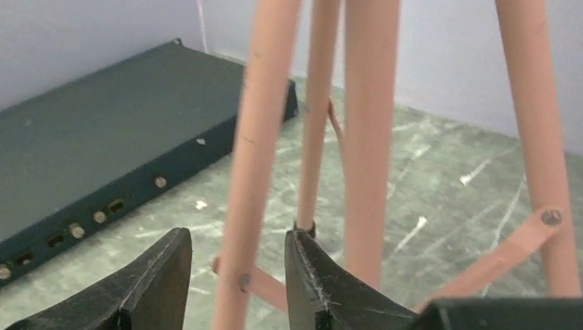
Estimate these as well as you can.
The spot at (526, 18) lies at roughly 15.6 cm from the camera.
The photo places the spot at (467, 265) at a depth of 36.5 cm.
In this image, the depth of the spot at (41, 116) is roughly 57.1 cm.
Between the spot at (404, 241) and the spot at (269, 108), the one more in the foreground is the spot at (269, 108).
